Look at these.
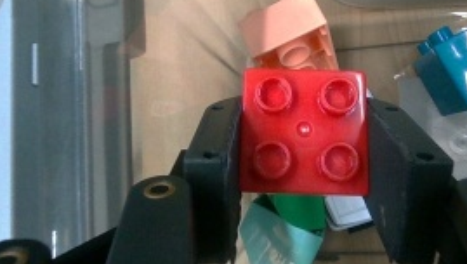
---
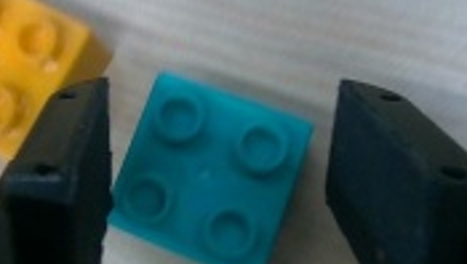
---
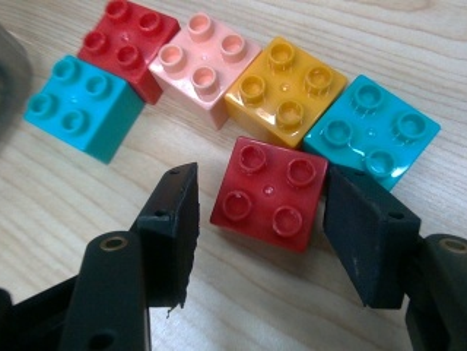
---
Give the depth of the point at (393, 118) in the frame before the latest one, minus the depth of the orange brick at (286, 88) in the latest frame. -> -0.025 m
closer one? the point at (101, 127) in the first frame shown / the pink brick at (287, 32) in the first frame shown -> the point at (101, 127) in the first frame shown
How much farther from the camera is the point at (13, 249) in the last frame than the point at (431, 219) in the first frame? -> 0.057 m
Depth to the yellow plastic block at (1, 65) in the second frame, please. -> 0.115 m
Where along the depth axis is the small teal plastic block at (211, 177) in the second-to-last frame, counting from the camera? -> 0.114 m
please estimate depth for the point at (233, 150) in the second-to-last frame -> 0.114 m
